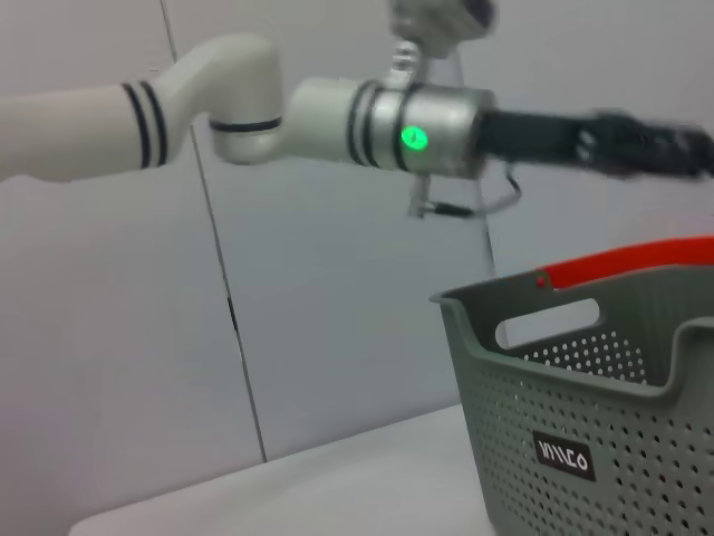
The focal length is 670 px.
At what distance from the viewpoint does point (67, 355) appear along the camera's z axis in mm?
809

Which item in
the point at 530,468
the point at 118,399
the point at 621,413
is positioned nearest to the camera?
the point at 621,413

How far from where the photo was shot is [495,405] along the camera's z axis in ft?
1.59

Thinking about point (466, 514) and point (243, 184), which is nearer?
point (466, 514)

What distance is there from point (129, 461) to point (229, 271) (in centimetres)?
25.8

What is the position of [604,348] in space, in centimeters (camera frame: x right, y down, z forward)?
(22.3, 7.2, 63.1)

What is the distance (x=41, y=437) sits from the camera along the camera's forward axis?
80.0 centimetres

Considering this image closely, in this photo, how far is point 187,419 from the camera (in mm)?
845

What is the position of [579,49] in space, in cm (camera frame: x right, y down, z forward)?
(23.1, -23.7, 72.9)

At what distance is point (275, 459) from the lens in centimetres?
86.9

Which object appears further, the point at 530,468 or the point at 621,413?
the point at 530,468

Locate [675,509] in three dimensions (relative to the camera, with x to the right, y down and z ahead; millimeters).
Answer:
(153, 117, 336)

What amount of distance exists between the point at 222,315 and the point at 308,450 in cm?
20.6

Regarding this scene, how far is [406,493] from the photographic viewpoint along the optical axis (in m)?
0.67

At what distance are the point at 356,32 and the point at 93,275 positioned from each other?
1.499ft

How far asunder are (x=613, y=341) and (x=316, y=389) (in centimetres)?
40.2

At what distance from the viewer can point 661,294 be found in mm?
629

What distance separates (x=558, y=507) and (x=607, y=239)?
1.276 ft

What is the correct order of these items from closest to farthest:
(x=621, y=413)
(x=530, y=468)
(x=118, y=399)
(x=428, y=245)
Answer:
(x=621, y=413) → (x=530, y=468) → (x=118, y=399) → (x=428, y=245)

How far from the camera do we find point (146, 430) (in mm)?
831

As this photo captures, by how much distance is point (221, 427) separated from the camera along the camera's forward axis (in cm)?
85.6

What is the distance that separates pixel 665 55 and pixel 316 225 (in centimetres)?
45.2
